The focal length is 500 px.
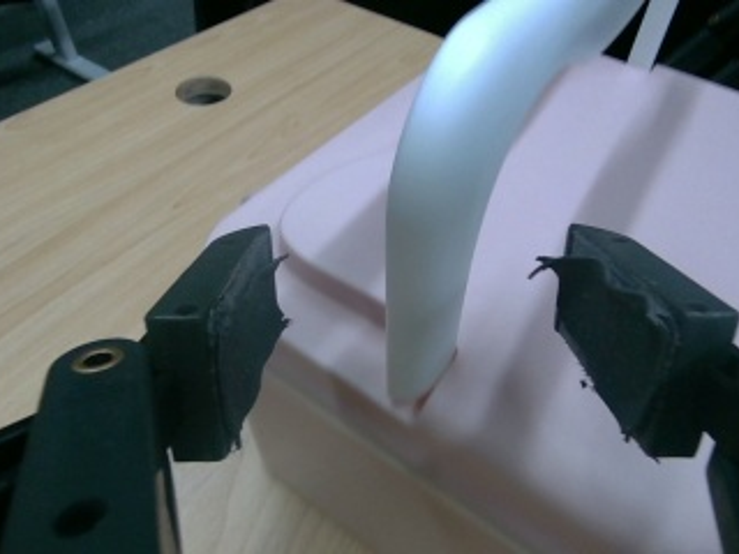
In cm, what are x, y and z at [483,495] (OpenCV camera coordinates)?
(2.9, 5.6, 12.7)

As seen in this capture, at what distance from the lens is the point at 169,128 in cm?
42.3

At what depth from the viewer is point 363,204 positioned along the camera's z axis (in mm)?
185

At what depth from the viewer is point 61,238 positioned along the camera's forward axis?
0.337 meters

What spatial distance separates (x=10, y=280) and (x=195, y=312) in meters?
0.307

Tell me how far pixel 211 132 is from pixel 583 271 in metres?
0.389

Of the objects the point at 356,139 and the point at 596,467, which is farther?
the point at 356,139

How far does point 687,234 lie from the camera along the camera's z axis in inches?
7.21

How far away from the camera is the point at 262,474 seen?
0.811 feet

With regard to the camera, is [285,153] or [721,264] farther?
[285,153]

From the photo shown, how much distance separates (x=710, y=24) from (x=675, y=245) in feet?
0.913

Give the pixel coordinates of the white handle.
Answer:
[463,197]

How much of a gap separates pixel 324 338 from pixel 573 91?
7.10 inches

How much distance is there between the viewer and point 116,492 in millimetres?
51

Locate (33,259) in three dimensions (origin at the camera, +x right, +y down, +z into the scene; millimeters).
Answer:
(-214, -11, 325)

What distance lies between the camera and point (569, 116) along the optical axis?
229 mm

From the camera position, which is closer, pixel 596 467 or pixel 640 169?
pixel 596 467

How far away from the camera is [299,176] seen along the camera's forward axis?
198 mm
